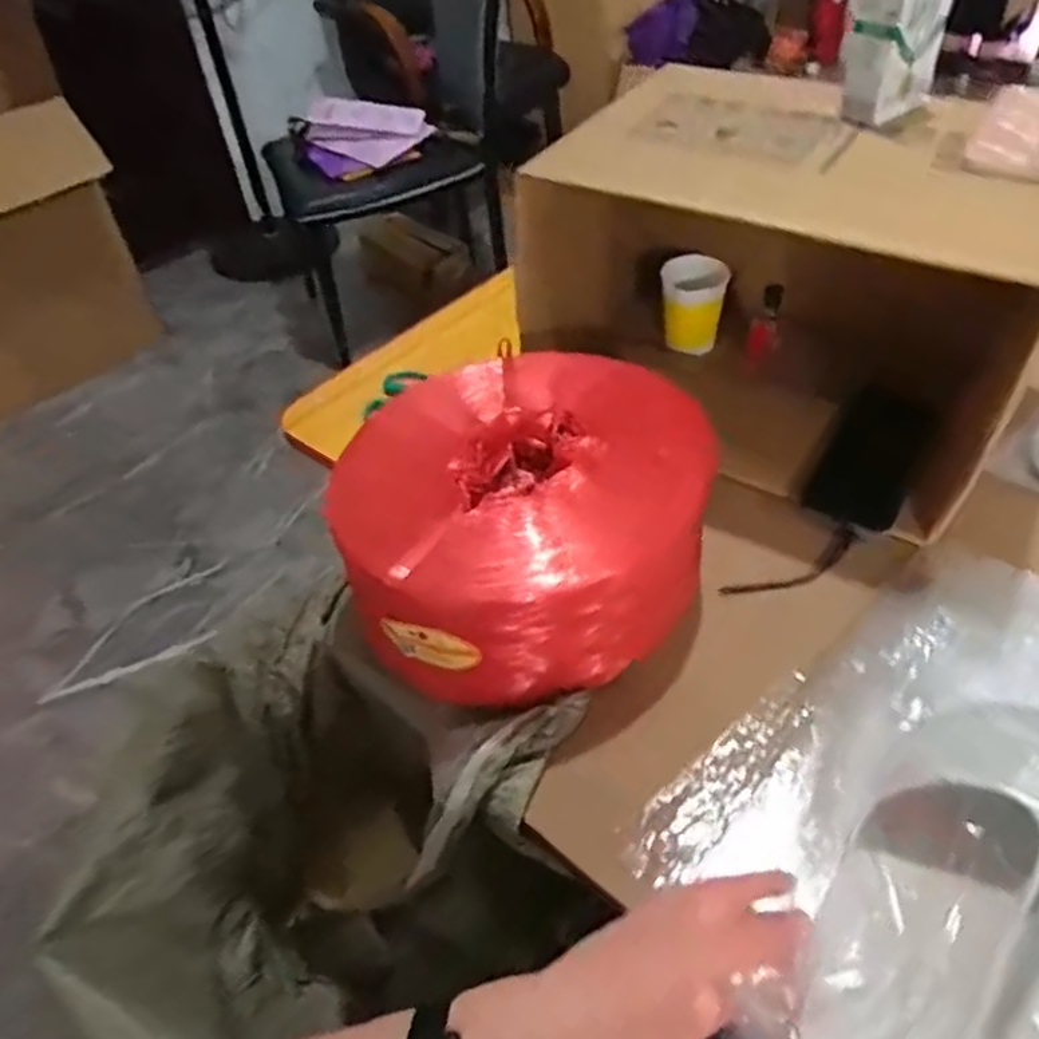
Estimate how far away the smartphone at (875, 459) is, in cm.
76.3
